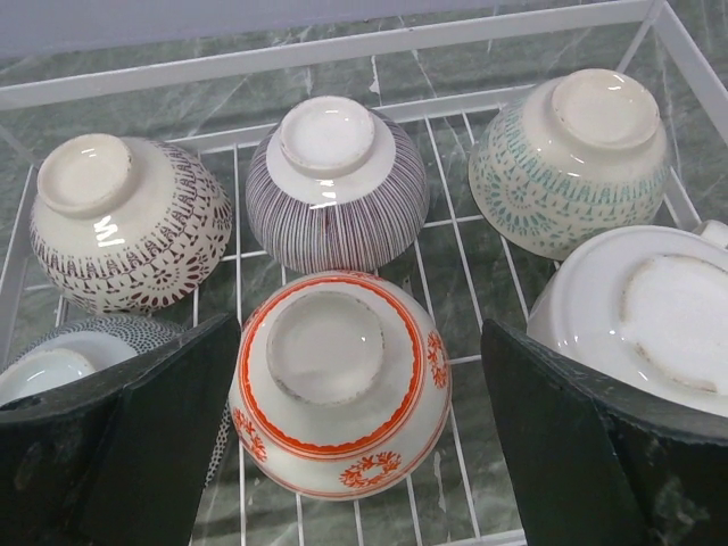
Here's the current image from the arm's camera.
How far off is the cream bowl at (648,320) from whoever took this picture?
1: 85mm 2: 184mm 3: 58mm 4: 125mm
2

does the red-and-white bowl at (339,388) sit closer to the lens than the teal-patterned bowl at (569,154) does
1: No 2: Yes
2

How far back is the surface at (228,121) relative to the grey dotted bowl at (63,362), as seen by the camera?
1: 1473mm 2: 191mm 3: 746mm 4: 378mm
2

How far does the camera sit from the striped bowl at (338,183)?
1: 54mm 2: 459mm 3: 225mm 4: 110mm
3

